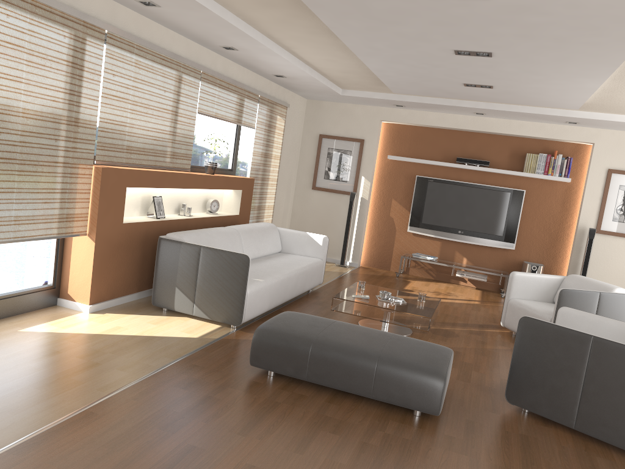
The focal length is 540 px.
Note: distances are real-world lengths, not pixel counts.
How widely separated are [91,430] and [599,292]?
4554 millimetres

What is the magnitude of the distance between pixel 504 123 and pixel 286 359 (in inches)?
222

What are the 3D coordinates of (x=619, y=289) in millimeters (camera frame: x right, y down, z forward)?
(2995, 538, 5275)

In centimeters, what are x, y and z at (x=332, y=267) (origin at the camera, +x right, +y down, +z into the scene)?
(30, 50, 820)

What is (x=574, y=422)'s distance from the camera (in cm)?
338

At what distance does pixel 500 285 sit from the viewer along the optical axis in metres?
8.13

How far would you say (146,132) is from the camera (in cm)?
492

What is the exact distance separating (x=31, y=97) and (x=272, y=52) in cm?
244

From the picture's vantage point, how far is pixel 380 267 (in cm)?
870

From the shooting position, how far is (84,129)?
13.7 feet

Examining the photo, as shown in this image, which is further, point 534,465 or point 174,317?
point 174,317

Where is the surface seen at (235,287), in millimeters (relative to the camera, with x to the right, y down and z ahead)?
(-633, 436, 4469)

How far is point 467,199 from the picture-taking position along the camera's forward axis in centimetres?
811

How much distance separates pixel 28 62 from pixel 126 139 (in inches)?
45.4

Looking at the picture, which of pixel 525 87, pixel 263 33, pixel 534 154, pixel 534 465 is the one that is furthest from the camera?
pixel 534 154

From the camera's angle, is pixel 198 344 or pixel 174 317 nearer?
pixel 198 344

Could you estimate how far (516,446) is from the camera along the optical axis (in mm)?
3146

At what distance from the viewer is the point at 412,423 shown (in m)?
3.26

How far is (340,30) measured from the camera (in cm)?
419

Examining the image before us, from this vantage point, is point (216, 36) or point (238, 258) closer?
point (238, 258)

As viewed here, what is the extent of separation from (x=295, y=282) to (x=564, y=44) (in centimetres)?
322

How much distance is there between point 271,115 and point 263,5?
3.34 meters

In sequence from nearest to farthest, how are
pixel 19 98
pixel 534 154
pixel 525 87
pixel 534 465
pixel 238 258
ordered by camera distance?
pixel 534 465, pixel 19 98, pixel 238 258, pixel 525 87, pixel 534 154
